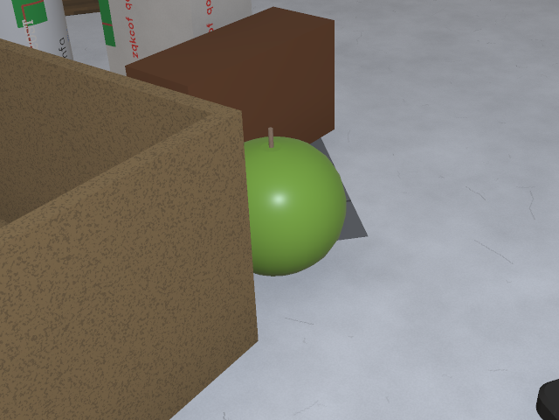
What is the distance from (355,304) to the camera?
0.382 metres

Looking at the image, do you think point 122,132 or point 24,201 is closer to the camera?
point 122,132

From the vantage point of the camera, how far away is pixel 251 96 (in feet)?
1.528

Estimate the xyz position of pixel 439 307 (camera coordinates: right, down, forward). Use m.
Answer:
(0.080, 0.049, 0.378)

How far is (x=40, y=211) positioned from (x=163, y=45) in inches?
11.84

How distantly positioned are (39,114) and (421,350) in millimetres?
218

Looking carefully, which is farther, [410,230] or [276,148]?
[410,230]

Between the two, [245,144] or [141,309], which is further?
[245,144]

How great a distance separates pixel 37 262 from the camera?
0.781 feet

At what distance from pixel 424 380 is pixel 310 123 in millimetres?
235

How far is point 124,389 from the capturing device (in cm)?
29.2

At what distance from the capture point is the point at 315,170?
37.3cm

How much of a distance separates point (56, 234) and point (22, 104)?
0.544ft

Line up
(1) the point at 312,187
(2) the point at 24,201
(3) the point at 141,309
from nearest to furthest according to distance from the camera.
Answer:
(3) the point at 141,309 → (1) the point at 312,187 → (2) the point at 24,201

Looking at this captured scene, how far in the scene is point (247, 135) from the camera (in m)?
0.475

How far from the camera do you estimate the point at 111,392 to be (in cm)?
28.6

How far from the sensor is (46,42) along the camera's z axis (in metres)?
0.563

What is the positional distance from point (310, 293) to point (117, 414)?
0.131m

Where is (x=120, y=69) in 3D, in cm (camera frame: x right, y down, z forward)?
(-11.7, -10.3, 55.7)

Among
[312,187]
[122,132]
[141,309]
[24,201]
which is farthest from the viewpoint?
[24,201]

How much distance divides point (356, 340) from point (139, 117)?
145 mm

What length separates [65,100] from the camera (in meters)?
0.357

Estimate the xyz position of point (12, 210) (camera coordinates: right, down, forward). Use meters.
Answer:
(-0.156, 0.000, 0.443)
